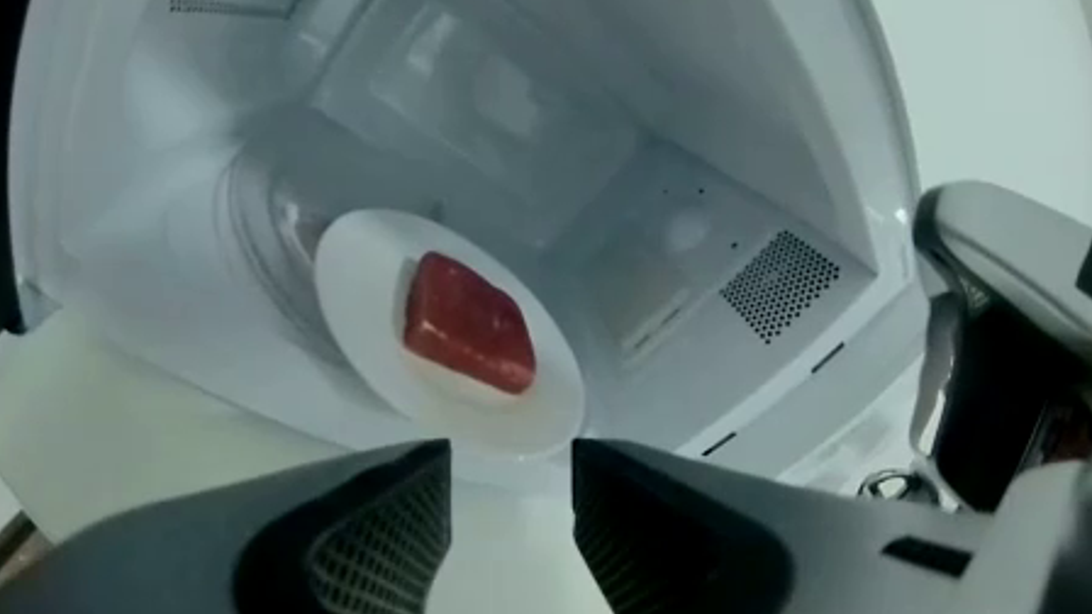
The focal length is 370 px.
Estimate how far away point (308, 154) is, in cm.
21.5
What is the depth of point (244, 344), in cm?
10.4
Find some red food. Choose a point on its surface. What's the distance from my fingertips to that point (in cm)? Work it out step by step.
Where the fingertips would meet: pixel (538, 434), depth ≈ 11.0 cm
Red food: pixel (466, 327), depth ≈ 14.9 cm
Ahead = object depth - fingertip depth = 14.9 - 11.0 = 3.9 cm
Right of the fingertips ≈ -2.7 cm
Down from the fingertips ≈ -2.8 cm
Distance = √(ahead² + right² + down²) = √(3.9² + (-2.7)² + (-2.8)²) = 5.5 cm
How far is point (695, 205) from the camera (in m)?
0.246
